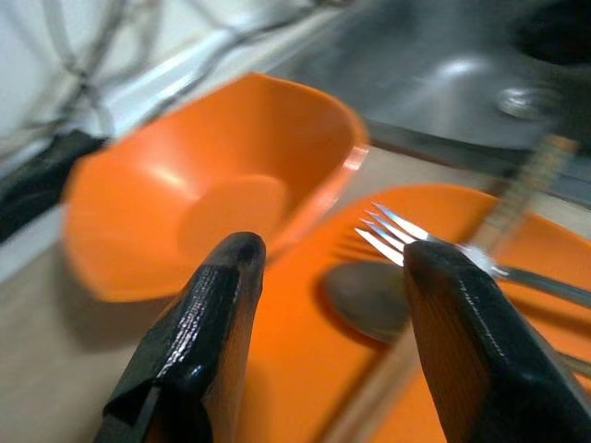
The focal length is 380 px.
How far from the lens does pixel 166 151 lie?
29.0cm

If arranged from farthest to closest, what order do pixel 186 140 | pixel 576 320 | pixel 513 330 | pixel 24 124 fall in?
pixel 24 124 → pixel 186 140 → pixel 576 320 → pixel 513 330

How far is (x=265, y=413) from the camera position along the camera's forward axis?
0.16 m

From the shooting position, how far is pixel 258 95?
0.29 m

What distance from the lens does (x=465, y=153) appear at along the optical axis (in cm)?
25.0

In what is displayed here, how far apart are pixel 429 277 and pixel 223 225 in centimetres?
20.1

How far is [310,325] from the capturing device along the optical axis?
0.617 ft

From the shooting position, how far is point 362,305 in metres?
0.18

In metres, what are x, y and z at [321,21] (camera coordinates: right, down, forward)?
(0.031, -0.266, 0.489)

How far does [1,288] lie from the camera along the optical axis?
28.9 centimetres

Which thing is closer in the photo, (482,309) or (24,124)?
(482,309)

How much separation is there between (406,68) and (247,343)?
0.60 meters

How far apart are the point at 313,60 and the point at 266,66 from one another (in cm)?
5.8

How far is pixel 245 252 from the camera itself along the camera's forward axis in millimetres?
85

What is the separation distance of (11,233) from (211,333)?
0.36 metres

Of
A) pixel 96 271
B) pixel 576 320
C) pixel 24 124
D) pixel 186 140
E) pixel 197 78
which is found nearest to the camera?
pixel 576 320

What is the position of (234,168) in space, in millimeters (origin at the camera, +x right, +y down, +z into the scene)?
(-51, -44, 299)

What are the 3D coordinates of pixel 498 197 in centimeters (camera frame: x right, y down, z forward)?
(11.7, -1.6, 21.8)

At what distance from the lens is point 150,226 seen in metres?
0.26

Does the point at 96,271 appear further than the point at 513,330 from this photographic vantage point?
Yes

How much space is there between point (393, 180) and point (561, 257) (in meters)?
0.11

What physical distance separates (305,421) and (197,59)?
0.43m

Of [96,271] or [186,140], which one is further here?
[186,140]
